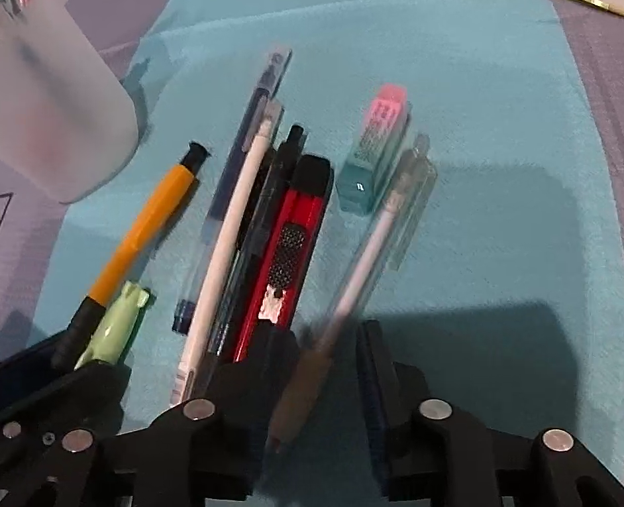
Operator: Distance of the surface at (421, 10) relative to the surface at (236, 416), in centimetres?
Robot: Just about 20.7 centimetres.
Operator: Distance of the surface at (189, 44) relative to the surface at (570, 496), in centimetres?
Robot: Just about 26.2 centimetres.
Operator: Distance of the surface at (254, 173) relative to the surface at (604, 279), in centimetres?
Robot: Just about 14.0 centimetres.
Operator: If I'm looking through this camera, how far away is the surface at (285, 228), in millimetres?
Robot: It's 142 millimetres away.
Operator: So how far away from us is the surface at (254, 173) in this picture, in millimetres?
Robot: 160 millimetres.
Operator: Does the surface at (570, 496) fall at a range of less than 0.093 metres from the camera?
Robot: yes
